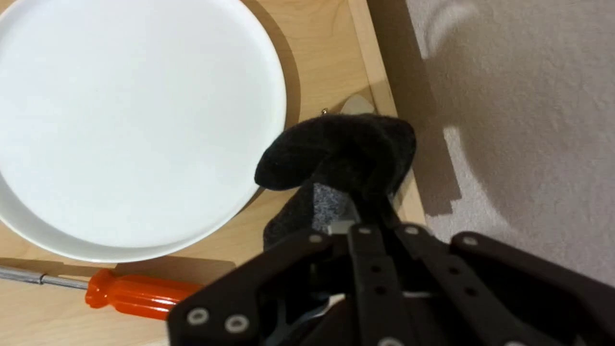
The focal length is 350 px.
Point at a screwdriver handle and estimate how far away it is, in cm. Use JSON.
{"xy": [144, 294], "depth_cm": 25.9}
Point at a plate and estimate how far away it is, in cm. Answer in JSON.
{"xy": [144, 120], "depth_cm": 30.5}
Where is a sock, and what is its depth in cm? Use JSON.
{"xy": [346, 154], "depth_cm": 15.7}
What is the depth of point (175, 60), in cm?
31.7
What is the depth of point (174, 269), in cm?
29.1
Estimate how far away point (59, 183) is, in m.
0.289
